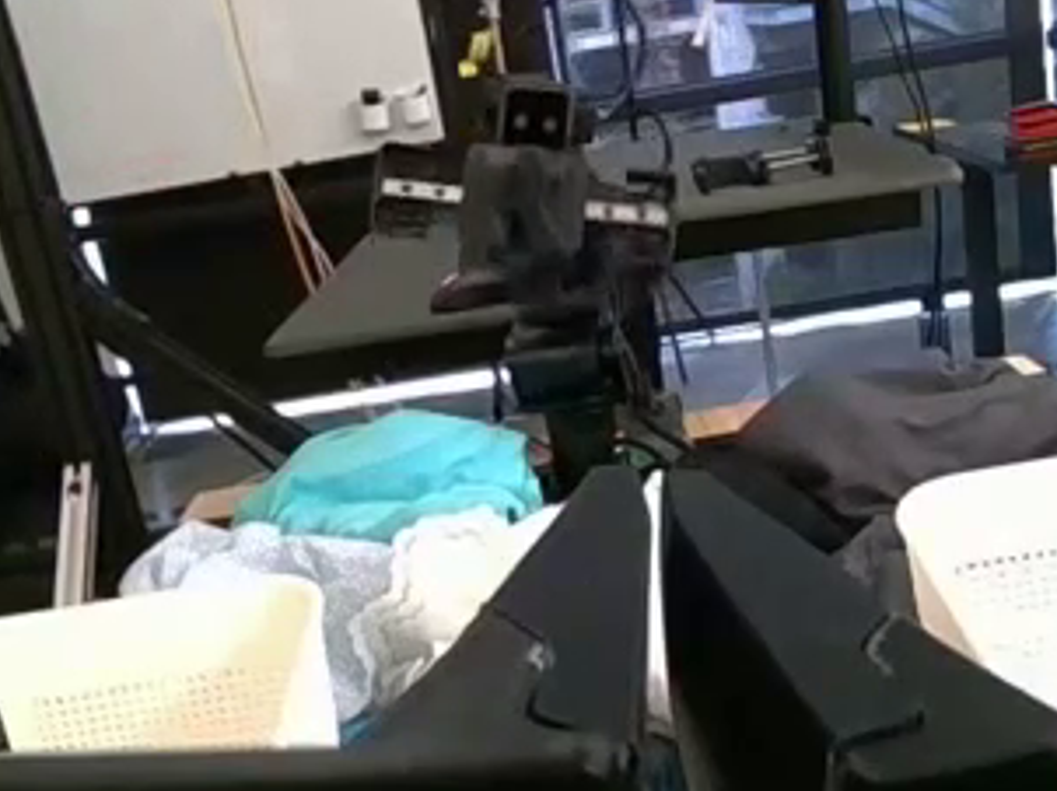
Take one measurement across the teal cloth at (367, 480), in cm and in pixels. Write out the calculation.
Physical size ~ 20.1 cm
Opposite edges: (243, 501), (526, 454)
Size in the image = sqrt((526 - 243)**2 + (501 - 454)**2) = 287 px
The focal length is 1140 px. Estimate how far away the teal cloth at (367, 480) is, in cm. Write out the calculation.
Depth = focal length * physical size / size in the image = 1140 * 20.1 / 287 = 79.8 cm
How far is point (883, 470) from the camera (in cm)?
71.6
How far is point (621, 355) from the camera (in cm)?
81.5
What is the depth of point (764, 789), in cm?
7.1
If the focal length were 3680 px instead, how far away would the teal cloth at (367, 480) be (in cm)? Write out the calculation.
Depth = focal length * physical size / size in the image = 3680 * 20.1 / 287 = 257.7 cm
